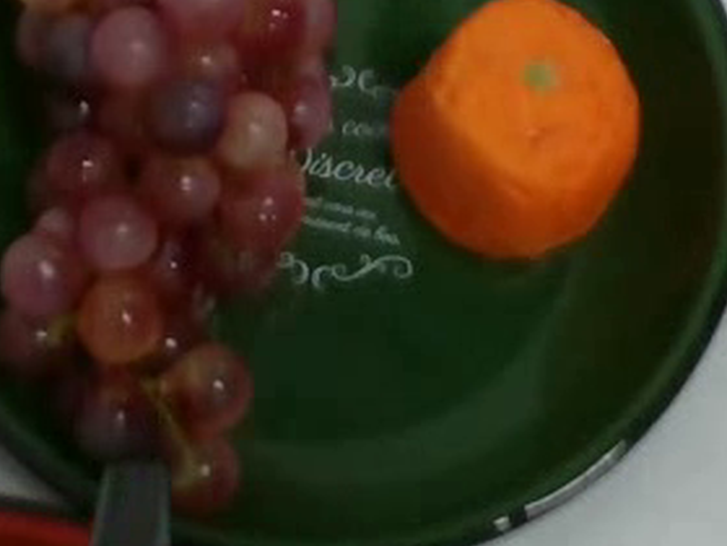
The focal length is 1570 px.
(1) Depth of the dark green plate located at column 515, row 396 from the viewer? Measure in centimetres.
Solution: 41.5 cm
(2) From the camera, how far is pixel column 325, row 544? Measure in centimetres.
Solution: 37.8 cm
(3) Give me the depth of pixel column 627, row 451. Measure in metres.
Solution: 0.388 m
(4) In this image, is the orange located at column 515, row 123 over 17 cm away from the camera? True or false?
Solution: True
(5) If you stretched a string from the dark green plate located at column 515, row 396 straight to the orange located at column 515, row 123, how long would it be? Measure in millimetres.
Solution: 74 mm
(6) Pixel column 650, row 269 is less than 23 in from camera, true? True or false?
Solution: True
